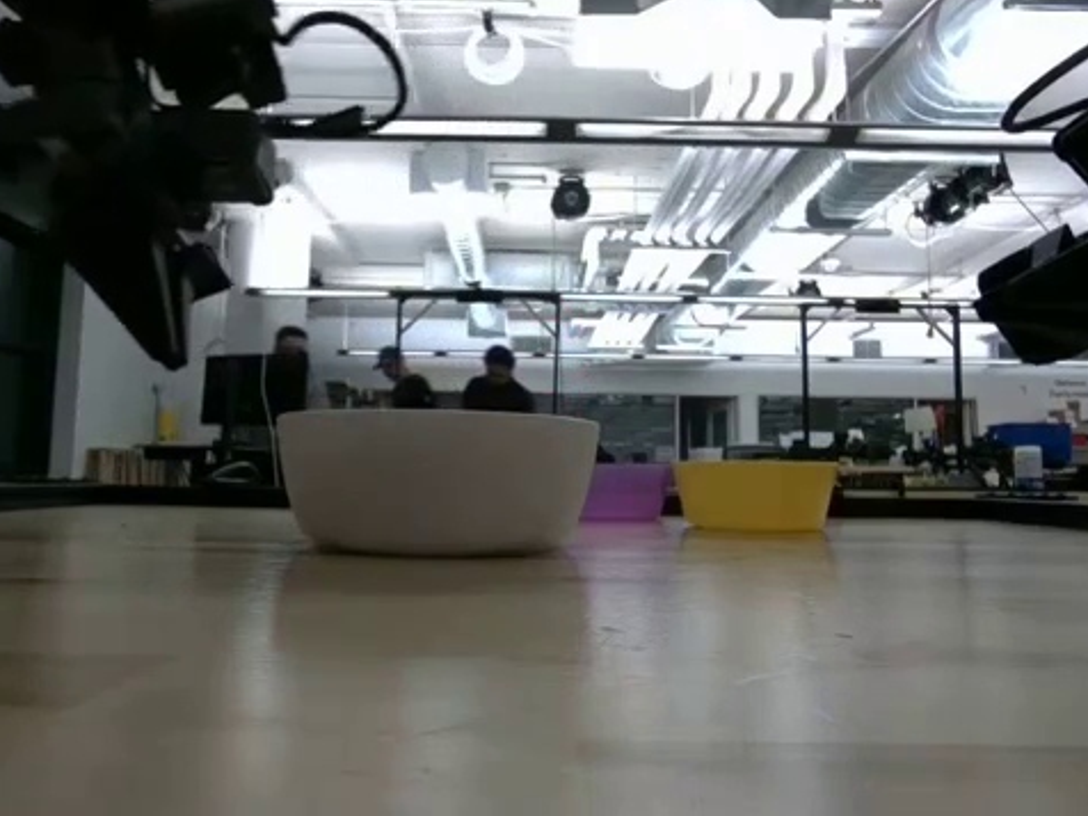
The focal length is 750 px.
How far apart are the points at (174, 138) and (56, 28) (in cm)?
9.3
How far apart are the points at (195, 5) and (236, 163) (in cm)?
9.7
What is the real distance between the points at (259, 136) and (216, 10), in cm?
8.0
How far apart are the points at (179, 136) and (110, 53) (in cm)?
6.9
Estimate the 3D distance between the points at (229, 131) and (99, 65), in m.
0.081
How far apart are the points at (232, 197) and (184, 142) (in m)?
0.047
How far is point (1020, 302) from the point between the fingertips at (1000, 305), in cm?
1.3
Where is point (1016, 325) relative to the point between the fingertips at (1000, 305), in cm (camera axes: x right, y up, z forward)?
1.6, -0.8, 1.3
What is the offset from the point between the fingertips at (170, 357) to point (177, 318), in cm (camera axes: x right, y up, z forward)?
-0.3, 2.2, 1.4
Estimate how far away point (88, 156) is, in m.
0.351
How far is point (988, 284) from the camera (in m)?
0.433
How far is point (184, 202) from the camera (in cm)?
42.5
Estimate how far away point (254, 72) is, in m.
0.437
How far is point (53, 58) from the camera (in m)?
0.397
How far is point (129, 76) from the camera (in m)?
0.412
